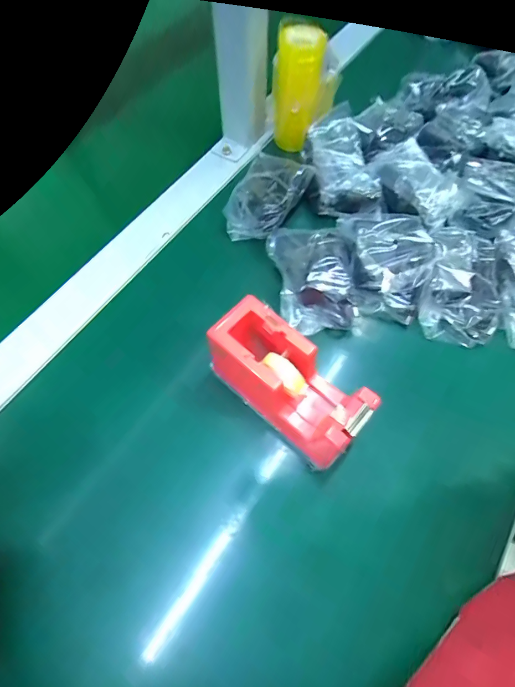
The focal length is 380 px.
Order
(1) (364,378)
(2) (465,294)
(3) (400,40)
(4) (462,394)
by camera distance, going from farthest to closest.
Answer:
(3) (400,40), (1) (364,378), (4) (462,394), (2) (465,294)

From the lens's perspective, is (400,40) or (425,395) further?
(400,40)

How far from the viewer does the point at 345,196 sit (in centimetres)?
40.6

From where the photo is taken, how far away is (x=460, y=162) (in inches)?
16.83

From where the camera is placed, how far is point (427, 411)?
0.418m

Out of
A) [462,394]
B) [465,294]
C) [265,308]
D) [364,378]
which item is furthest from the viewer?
[364,378]

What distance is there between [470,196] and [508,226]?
49 mm

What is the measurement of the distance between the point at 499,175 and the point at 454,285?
15.5 centimetres

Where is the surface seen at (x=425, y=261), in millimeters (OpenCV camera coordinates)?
(156, -76, 350)

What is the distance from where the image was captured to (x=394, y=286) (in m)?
0.347

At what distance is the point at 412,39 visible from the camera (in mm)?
648

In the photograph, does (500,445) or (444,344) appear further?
(500,445)

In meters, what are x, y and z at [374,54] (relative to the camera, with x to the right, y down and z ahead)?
(0.246, -0.605, 0.792)

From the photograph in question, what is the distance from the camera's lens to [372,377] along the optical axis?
1.405 ft

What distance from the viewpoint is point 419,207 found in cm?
39.3

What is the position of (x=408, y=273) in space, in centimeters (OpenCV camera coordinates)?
(14.0, -6.5, 34.9)

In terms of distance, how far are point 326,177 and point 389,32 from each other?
1.771 feet

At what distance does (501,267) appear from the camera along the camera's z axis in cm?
36.0

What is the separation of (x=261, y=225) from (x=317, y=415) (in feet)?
0.668

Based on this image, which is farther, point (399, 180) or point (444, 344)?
point (399, 180)

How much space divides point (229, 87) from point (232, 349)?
0.328 metres

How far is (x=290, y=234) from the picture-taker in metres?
0.374

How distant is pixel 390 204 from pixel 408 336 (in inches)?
6.00
